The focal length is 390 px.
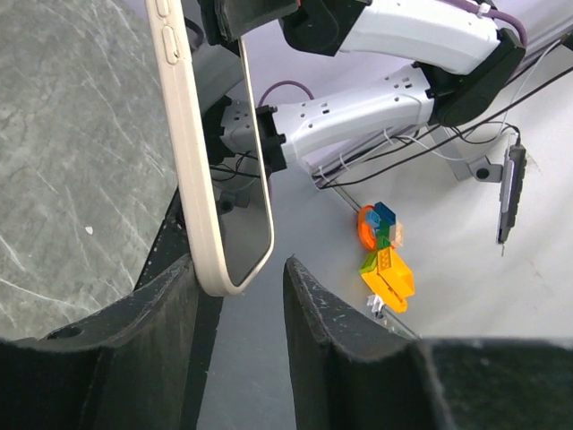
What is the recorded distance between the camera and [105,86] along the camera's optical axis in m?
0.51

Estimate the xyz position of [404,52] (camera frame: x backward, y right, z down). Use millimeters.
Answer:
(-400, 118, -164)

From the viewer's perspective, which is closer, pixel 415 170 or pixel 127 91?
pixel 127 91

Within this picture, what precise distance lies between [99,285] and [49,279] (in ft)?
0.16

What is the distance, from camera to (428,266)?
1427mm

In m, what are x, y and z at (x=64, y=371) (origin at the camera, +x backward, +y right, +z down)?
(-0.044, -0.027, 0.019)

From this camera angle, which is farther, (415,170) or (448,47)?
(415,170)

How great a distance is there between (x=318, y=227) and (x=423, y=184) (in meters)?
0.48

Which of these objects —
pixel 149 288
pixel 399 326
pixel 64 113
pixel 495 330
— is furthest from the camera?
pixel 495 330

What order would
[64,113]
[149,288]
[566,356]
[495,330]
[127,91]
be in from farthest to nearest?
[495,330] > [127,91] > [64,113] > [149,288] > [566,356]

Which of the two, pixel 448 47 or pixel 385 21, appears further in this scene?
pixel 448 47

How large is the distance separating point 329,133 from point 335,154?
380 mm

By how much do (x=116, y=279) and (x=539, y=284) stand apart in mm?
1561

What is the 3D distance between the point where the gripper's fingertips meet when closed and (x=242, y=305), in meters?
0.40

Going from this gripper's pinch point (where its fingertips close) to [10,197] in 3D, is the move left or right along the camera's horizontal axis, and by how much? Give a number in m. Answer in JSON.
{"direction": "left", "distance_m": 0.249}

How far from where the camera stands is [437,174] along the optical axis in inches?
43.41

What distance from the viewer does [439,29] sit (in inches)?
15.12

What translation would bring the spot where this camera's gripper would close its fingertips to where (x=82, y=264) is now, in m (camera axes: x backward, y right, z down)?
(-0.231, -0.191, 0.033)

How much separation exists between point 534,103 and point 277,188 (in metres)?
0.66

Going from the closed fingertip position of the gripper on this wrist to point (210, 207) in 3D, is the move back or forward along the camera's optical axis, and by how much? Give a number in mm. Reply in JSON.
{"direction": "back", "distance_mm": 24}

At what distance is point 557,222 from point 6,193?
1417 mm

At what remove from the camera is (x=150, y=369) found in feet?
0.26

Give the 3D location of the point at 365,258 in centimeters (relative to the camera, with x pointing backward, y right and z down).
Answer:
(-91.9, 18.2, 10.1)

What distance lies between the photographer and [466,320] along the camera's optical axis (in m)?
1.68

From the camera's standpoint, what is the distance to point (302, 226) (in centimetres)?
75.5

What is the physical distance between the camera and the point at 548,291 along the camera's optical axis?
151.1cm

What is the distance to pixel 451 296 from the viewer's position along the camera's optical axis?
1563 millimetres
